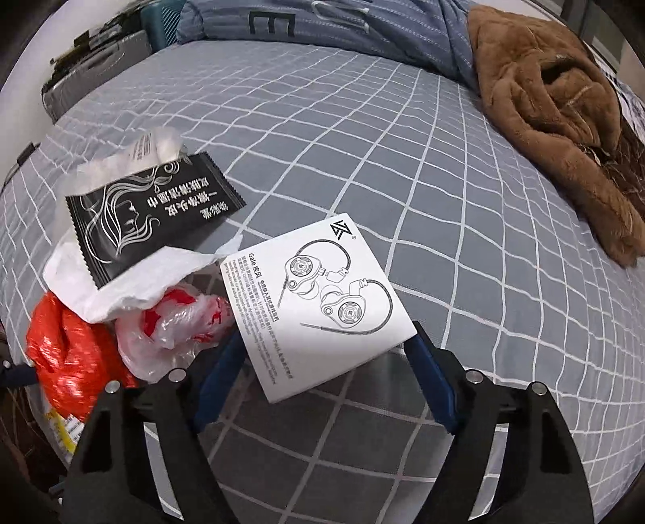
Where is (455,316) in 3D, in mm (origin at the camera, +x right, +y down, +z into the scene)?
(83, 35, 146)

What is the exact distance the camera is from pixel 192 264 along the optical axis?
0.10m

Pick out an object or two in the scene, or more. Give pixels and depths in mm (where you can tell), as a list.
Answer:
- black sachet [149,225]: 115 mm
- brown fleece [556,121]
- white earphone box [318,302]: 103 mm

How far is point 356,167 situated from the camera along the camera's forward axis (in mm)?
204

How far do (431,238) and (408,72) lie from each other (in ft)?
1.56

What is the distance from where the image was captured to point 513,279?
0.17 meters

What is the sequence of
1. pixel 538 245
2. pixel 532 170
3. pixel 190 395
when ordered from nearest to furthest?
pixel 190 395, pixel 538 245, pixel 532 170

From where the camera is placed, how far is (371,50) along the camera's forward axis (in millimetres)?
438

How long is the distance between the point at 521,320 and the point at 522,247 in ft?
0.26

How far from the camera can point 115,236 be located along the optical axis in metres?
0.10

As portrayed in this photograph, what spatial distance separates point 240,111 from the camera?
24.3cm

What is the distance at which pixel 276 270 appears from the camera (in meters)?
0.11

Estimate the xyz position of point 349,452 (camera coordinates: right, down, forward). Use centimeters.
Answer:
(1.1, 9.9, 10.2)

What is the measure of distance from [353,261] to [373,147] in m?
0.16

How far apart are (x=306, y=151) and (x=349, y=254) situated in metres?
0.14

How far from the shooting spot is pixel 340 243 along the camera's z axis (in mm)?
117

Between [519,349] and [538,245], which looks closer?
[519,349]

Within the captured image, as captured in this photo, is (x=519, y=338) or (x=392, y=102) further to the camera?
(x=392, y=102)
